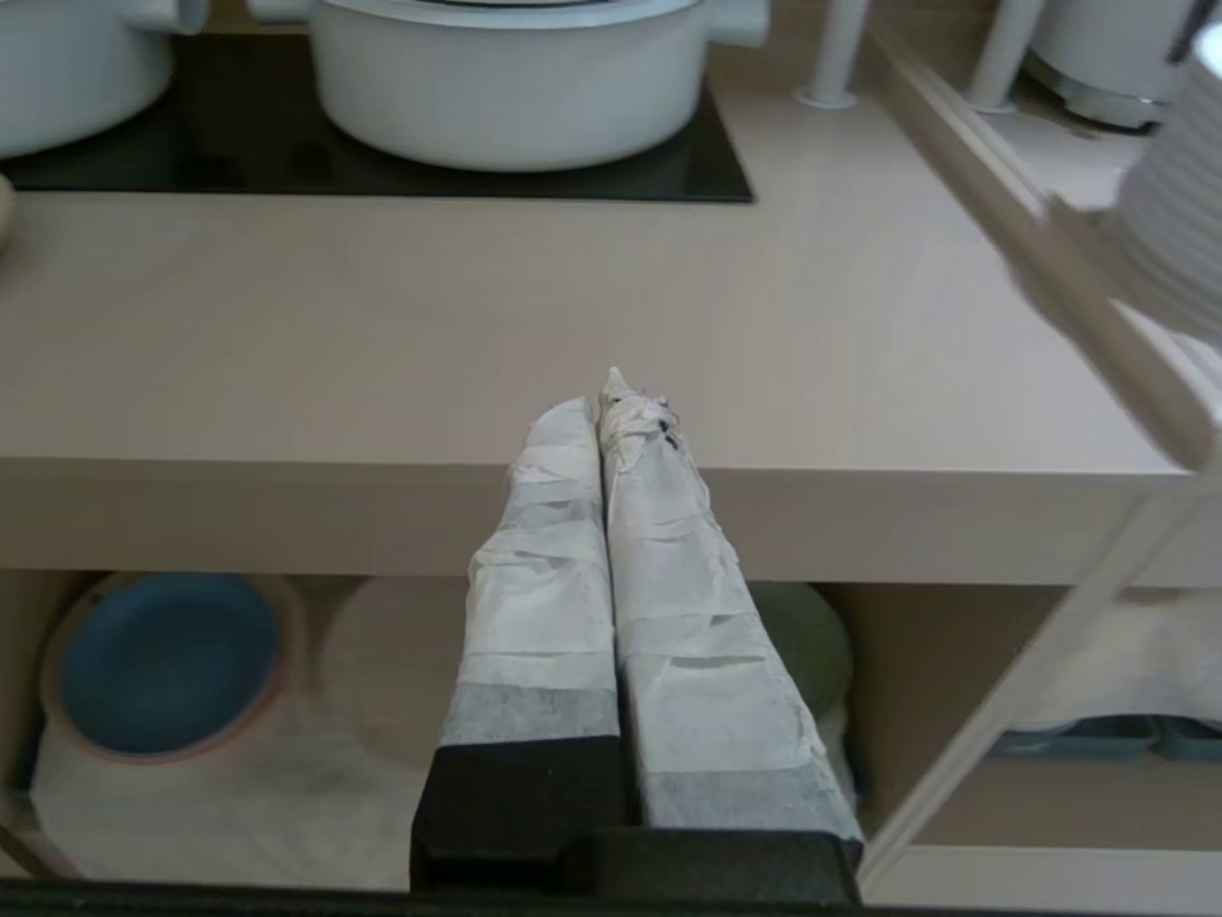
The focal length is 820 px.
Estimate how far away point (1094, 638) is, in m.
0.64
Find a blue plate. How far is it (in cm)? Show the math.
Location: (173, 651)
Edge pixels: (61, 665), (279, 665)
Size in the image = 279 - 61 = 218 px
Actual size: about 19.4 cm
Depth = focal length * actual size / size in the image = 820 * 19.4 / 218 = 73.0 cm
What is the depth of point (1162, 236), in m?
0.45
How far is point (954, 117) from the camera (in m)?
0.62
